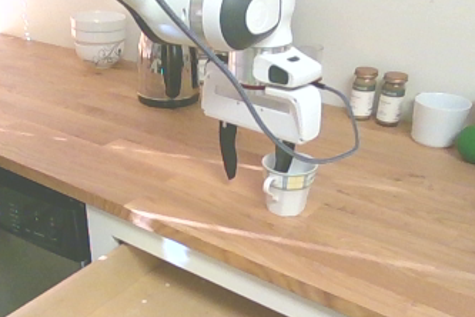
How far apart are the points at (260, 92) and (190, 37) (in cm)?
14.3
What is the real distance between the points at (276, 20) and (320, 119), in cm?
15.0
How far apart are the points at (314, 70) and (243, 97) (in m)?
0.115
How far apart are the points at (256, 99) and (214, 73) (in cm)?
8.3
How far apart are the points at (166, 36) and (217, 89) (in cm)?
15.2
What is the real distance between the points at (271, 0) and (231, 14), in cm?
6.2
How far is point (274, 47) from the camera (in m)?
0.734
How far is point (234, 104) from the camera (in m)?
0.826
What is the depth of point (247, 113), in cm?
81.3
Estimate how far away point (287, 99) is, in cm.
75.0
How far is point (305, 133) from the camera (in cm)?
74.8
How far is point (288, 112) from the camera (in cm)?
75.7
